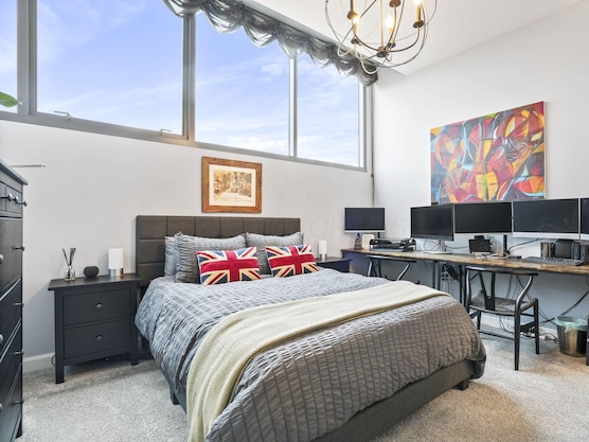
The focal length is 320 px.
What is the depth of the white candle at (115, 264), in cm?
268.6
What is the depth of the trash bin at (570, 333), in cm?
276.8
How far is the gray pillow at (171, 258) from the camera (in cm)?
286.9
